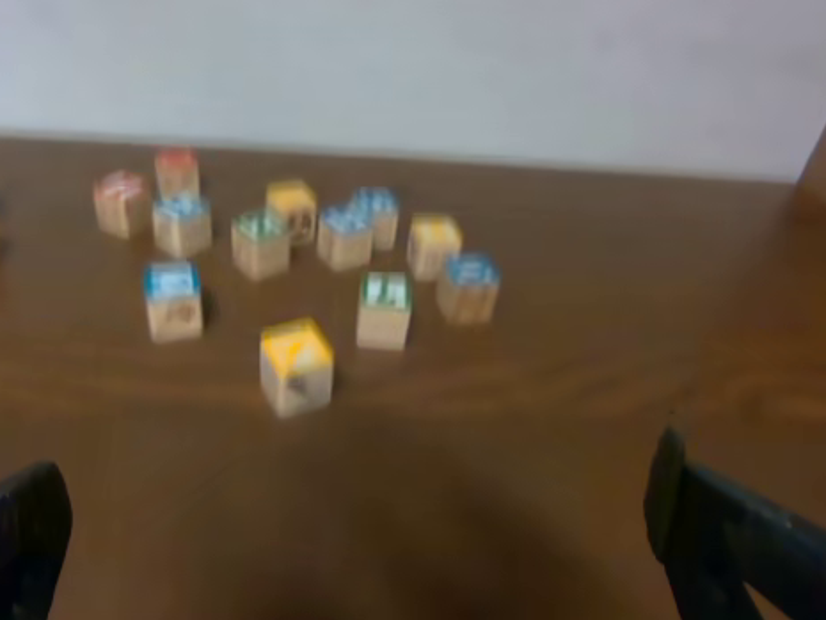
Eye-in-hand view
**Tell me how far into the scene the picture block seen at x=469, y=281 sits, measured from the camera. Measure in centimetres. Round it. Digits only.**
36

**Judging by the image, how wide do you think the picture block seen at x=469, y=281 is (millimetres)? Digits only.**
39

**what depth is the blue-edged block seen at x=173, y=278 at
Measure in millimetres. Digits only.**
338

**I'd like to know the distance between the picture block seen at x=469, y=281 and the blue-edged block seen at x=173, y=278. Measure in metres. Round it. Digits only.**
0.18

